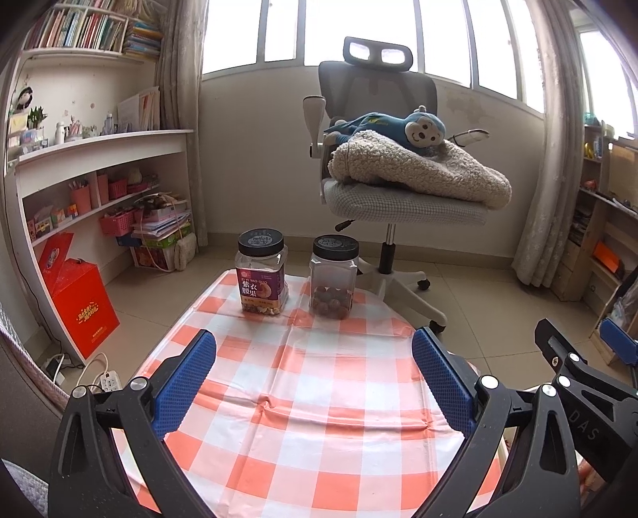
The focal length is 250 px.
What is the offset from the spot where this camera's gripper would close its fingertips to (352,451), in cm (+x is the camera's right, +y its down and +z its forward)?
(5.2, 22.1, 13.1)

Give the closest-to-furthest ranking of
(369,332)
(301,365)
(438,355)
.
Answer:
1. (438,355)
2. (301,365)
3. (369,332)

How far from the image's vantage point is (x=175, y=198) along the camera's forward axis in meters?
1.173

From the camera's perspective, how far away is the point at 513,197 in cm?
110.3

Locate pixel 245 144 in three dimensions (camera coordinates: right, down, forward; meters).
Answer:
(-0.379, -0.653, 1.199)

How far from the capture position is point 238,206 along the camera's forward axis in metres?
1.361

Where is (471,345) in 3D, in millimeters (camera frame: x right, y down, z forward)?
(599, 310, 760)

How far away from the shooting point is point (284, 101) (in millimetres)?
1077

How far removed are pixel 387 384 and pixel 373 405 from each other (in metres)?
0.052

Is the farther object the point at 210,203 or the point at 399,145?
the point at 210,203

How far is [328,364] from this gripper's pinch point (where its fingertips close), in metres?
0.315

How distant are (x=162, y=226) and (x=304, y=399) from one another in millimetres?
1109

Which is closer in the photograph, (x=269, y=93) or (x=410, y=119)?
(x=410, y=119)

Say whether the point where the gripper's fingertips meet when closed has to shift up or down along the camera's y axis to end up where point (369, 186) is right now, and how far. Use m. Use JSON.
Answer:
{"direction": "up", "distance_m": 0.219}

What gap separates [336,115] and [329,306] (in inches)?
28.44

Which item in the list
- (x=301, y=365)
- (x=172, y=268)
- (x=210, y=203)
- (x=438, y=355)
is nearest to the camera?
(x=438, y=355)

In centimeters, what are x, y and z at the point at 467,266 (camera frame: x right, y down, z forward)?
(95.3, 1.8, 131.6)

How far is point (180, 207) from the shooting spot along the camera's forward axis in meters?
1.202

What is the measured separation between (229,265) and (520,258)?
1709mm

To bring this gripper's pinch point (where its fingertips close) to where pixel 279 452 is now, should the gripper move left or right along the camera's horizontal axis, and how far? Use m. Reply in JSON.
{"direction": "left", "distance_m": 0.046}

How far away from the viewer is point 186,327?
0.472 m

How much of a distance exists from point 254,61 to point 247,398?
152.1 cm

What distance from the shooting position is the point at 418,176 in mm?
518

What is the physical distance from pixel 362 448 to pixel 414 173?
556 millimetres

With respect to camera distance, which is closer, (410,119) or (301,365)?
(301,365)

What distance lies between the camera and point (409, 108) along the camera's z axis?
832 mm

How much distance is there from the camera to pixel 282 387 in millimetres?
361
